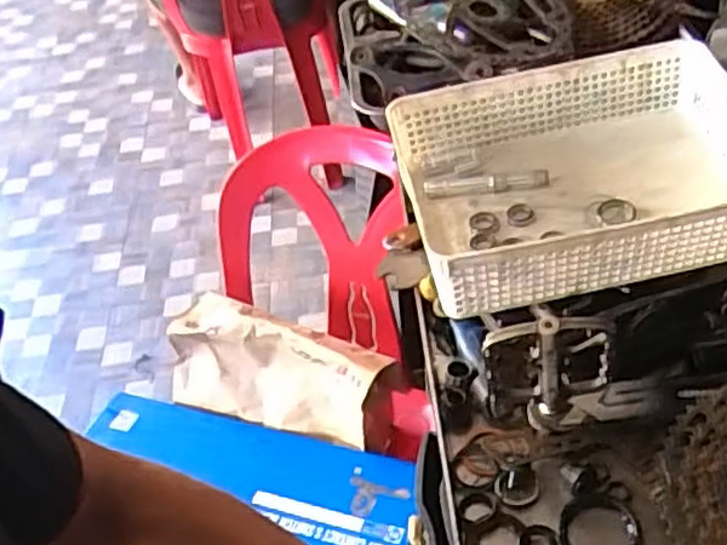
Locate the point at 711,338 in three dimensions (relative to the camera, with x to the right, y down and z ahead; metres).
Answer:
(0.306, 0.057, 0.657)

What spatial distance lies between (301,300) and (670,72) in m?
1.352

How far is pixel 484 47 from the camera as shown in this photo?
0.848 meters

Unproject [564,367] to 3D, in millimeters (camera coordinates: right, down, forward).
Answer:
(152, 72, 580)

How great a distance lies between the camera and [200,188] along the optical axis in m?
2.304

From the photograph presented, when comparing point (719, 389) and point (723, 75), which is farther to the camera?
point (723, 75)

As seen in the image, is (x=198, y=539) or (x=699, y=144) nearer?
(x=198, y=539)

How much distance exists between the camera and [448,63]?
0.857 metres

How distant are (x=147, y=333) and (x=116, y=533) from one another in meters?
1.652

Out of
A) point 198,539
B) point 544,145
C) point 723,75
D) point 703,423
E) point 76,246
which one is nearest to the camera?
point 198,539

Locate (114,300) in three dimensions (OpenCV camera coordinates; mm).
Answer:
(-628, 78, 2138)

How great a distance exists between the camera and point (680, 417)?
597 mm

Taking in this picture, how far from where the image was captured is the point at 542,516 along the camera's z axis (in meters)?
0.592

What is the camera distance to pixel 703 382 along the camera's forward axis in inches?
24.23

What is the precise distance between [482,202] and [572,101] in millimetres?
145

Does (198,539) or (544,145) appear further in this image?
(544,145)

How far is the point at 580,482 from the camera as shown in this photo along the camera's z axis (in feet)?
1.951

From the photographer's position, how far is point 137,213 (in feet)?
7.510

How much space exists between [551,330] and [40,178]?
226.1cm

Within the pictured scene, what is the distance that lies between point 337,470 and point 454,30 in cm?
58.3

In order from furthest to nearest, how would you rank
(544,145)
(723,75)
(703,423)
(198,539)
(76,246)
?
(76,246) → (544,145) → (723,75) → (703,423) → (198,539)

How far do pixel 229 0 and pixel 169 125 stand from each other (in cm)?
67.8

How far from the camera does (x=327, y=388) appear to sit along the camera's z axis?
1079 millimetres
